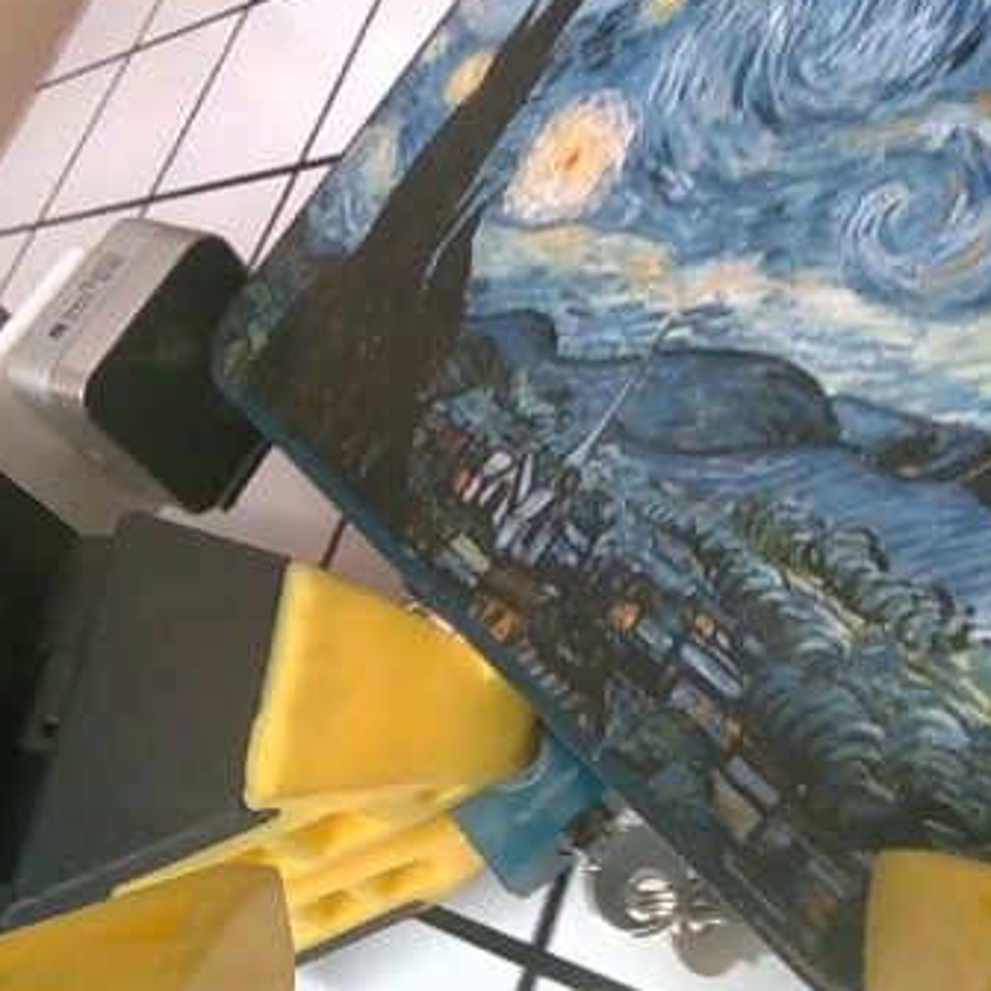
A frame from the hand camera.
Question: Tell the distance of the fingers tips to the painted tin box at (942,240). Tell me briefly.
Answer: It's 7.8 cm.

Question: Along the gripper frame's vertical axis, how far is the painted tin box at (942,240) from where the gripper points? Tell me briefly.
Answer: You'd move 4.1 cm up.

